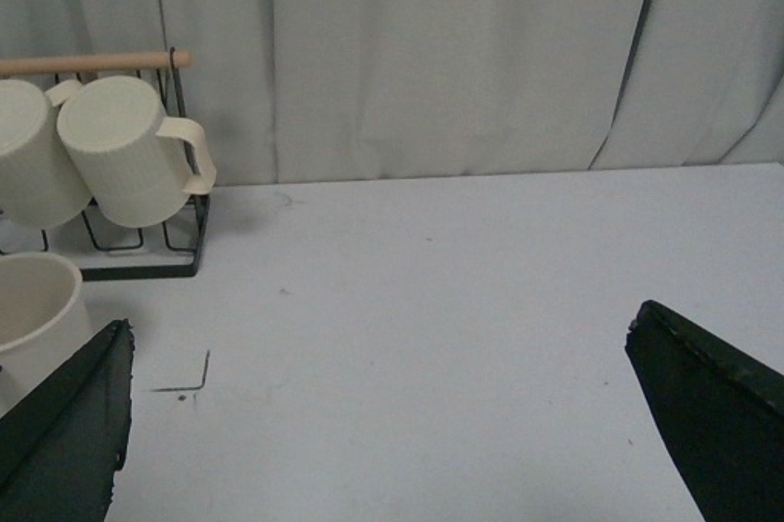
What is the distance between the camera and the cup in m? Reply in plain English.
The scene depth at the cup is 0.414 m.
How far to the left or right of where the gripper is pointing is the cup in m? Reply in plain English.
Taken left-right from the claw, the cup is located 0.218 m to the left.
